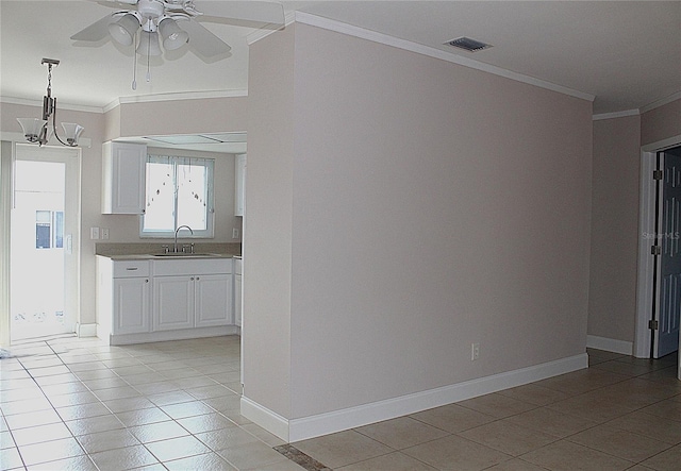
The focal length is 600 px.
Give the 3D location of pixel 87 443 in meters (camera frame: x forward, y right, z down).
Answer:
(3.46, -1.45, 1.19)

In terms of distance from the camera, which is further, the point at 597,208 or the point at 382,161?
the point at 597,208

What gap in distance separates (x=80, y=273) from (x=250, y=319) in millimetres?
3497

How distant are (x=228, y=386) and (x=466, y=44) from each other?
306 cm

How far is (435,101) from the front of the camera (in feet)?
13.8

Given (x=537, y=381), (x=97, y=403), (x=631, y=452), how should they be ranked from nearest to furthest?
(x=631, y=452)
(x=97, y=403)
(x=537, y=381)

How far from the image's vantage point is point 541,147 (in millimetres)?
5035

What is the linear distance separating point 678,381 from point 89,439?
457 cm

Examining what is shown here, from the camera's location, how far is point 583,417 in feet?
13.4

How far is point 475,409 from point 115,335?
3807mm

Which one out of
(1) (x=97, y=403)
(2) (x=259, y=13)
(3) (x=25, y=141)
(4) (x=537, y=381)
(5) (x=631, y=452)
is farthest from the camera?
(3) (x=25, y=141)

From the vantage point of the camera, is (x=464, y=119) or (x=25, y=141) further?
(x=25, y=141)

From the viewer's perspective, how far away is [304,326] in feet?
11.8

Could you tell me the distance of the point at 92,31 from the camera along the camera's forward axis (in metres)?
2.71

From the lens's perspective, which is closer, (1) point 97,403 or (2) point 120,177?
(1) point 97,403

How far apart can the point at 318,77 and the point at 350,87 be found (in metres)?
0.24

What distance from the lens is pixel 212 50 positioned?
2.90 m

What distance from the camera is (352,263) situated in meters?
3.79

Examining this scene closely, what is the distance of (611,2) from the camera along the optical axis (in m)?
3.22

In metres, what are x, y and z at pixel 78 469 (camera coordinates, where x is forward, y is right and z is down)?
(3.10, -1.35, 1.20)

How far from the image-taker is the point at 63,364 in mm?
5348

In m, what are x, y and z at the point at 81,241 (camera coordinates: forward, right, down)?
(6.60, -2.83, 0.07)

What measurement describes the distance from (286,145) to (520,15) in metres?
1.52
